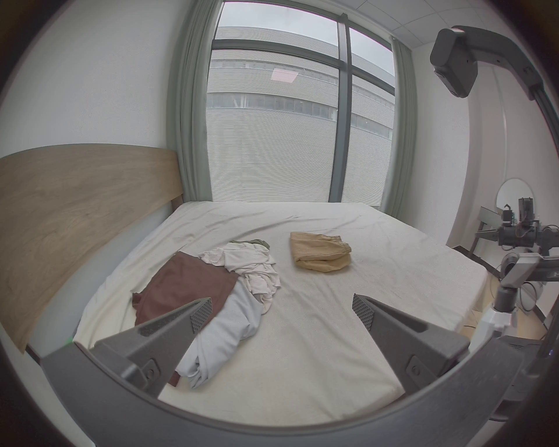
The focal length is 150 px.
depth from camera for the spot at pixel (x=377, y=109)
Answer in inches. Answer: 51.3 in
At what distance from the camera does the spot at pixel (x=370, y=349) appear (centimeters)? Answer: 25.8 cm
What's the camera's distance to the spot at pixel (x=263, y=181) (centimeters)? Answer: 145.5 cm
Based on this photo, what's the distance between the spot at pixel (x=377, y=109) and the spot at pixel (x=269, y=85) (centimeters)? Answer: 126.2 cm
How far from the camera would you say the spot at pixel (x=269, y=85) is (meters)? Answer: 1.121 m
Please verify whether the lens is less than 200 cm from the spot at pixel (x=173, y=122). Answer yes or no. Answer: yes
